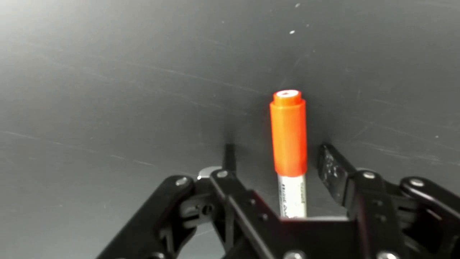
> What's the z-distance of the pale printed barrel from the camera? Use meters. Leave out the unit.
0.164
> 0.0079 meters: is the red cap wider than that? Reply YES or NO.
YES
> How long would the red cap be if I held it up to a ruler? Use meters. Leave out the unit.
0.051
